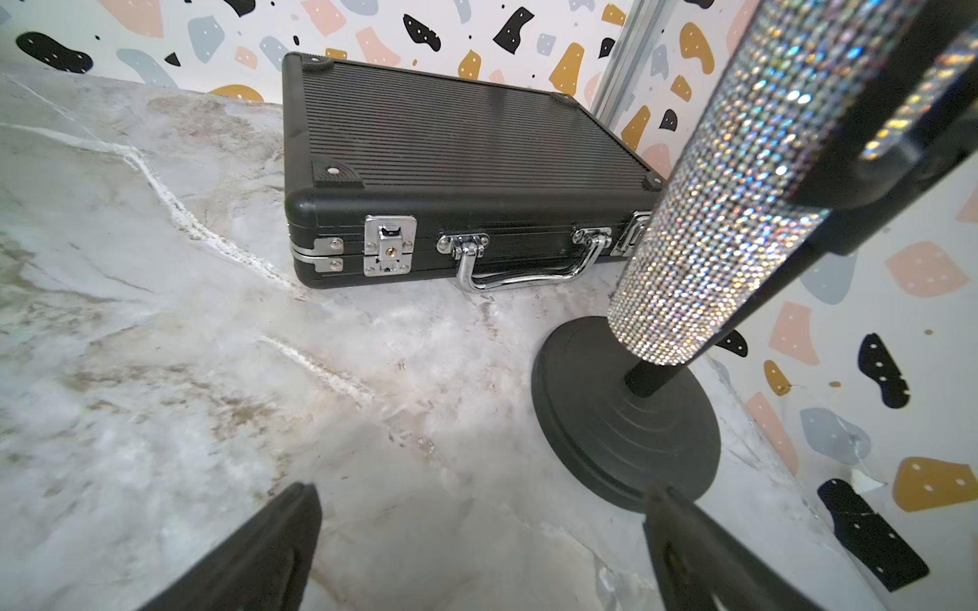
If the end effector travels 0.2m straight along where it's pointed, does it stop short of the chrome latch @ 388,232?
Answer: no
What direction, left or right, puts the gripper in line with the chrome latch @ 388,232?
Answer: left
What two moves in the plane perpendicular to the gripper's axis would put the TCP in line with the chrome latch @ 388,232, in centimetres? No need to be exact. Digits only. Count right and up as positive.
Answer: -5, 4
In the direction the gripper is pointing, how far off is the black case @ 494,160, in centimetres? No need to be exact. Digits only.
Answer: 20
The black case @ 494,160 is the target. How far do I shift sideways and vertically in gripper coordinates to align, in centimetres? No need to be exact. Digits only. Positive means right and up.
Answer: 1, 6
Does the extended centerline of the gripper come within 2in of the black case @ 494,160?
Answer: no
